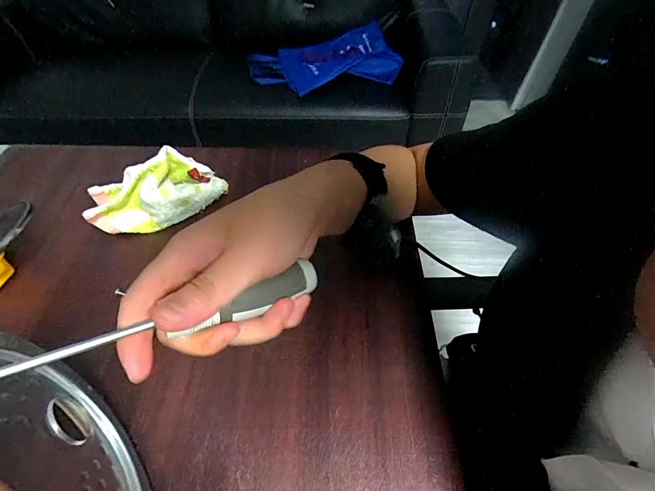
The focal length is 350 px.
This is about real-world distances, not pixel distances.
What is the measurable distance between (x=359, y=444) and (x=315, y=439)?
0.120ft

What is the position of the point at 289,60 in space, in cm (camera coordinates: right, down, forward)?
(-4.1, -20.1, 37.8)

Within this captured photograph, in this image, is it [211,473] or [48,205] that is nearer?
[211,473]

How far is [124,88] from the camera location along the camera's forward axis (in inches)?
21.06

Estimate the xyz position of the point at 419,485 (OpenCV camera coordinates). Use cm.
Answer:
(7.2, 18.7, 27.1)

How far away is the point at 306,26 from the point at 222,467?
0.375 meters

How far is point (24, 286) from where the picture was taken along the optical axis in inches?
15.49

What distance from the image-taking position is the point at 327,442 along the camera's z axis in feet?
0.949

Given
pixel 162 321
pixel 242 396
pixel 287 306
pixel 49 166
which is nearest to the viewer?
pixel 162 321

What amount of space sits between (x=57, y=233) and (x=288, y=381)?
14.07 inches

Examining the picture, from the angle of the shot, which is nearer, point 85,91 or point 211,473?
point 211,473

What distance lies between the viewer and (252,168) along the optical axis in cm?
58.8

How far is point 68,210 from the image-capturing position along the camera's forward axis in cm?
46.0

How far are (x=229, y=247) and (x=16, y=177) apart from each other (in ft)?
1.772

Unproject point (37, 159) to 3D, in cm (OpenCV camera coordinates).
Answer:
(-45.3, -13.4, 54.1)

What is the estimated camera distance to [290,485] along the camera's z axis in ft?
0.888

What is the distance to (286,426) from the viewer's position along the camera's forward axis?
0.296 m

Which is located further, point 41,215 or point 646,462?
point 41,215

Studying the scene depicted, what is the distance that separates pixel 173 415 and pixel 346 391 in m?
0.150

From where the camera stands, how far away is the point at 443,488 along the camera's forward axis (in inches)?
10.65

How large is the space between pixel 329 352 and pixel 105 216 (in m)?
0.312

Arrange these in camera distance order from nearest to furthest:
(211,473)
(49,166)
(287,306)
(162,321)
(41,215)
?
(162,321)
(287,306)
(211,473)
(41,215)
(49,166)

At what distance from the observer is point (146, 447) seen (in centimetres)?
28.2
